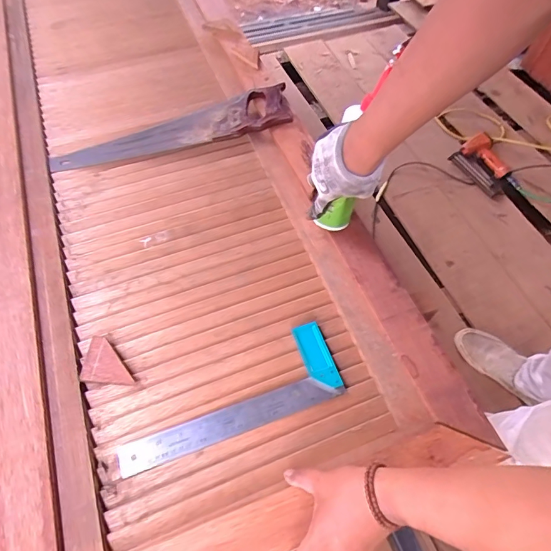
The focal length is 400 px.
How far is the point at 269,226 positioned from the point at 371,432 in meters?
0.36

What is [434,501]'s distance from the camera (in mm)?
349

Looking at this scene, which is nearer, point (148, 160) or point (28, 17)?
point (148, 160)

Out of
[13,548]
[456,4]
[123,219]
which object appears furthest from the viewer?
[123,219]

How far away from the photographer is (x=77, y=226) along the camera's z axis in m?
0.67

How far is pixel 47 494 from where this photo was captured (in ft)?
1.51

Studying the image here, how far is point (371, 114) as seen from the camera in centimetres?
46.7

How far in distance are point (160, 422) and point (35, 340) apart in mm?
207

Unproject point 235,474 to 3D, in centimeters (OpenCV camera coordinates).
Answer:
(-5.0, 24.9, 50.1)

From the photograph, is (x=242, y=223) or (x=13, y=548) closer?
(x=13, y=548)

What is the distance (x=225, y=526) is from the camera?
451 mm

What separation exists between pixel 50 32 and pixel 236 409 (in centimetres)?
87.8

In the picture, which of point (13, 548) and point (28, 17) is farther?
point (28, 17)

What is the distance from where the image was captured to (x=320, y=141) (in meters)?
0.54

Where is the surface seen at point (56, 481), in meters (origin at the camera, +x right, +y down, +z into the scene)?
(-0.260, 0.244, 0.475)

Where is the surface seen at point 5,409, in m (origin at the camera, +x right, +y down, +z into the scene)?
(-0.340, 0.168, 0.504)

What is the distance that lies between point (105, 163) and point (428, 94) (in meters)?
0.56

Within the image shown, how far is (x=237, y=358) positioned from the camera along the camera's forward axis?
0.58 metres

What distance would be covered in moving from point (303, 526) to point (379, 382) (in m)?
0.20

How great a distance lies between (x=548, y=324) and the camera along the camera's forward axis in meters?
1.12

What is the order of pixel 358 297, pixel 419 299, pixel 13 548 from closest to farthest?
pixel 13 548
pixel 358 297
pixel 419 299

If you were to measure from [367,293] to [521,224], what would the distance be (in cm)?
102.0

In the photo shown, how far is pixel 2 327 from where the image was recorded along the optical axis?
0.56 meters
